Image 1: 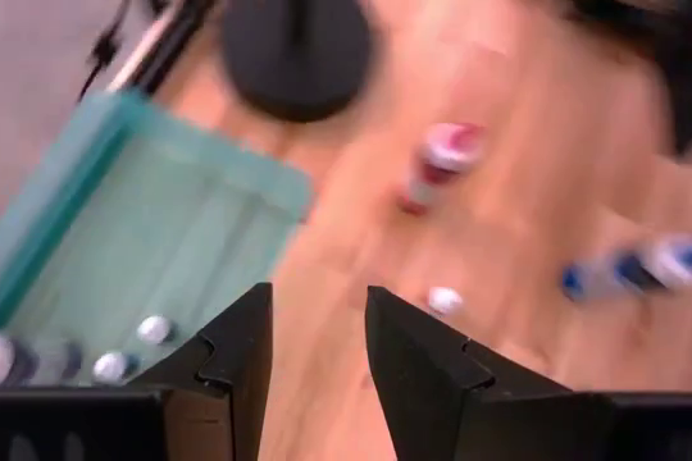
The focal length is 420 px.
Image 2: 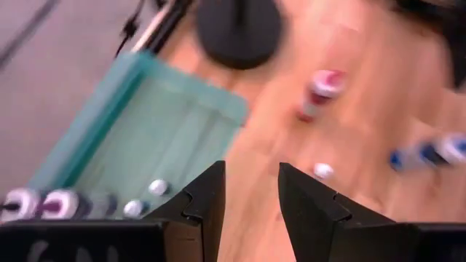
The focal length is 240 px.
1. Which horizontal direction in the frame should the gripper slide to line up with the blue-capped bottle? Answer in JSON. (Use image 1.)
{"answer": "right"}
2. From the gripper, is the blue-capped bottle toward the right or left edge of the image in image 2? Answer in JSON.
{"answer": "right"}
